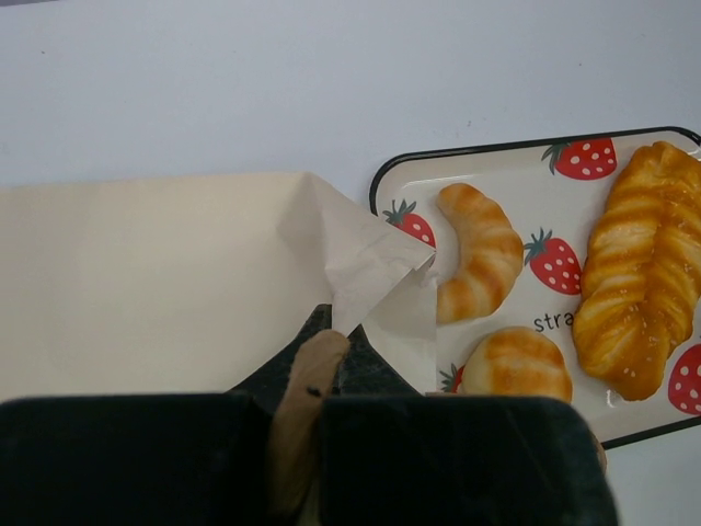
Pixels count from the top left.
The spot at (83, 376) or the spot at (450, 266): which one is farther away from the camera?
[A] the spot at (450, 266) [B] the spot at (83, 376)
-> [A]
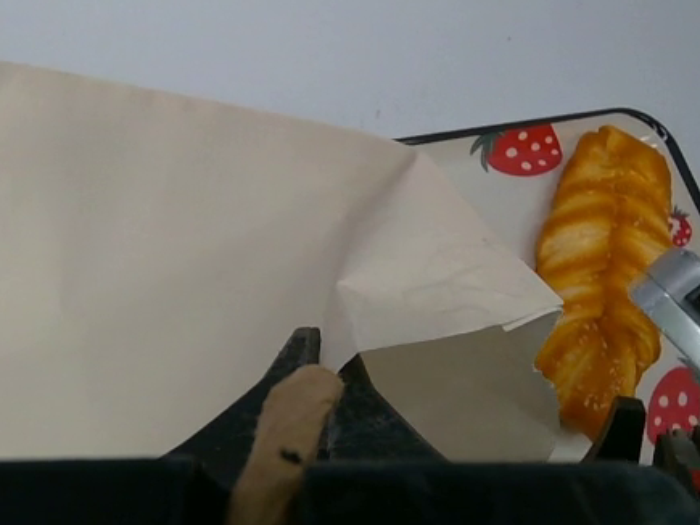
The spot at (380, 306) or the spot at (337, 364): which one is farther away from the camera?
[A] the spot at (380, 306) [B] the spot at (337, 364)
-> [A]
